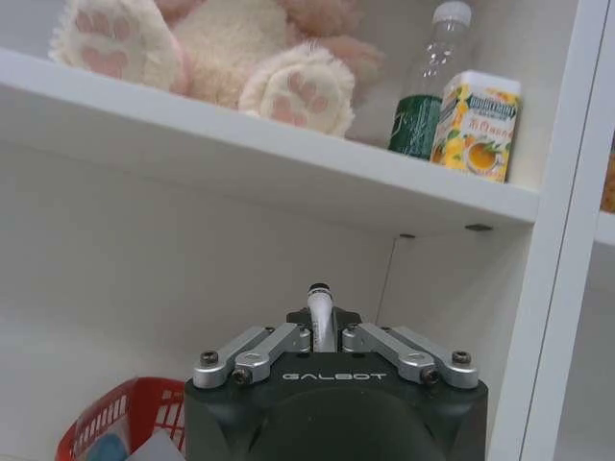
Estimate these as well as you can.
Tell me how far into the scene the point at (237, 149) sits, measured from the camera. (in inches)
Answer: 8.0 inches
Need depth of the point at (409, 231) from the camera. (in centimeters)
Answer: 36.2 centimeters
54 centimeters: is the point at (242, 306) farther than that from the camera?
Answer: no
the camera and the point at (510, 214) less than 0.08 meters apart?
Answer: no
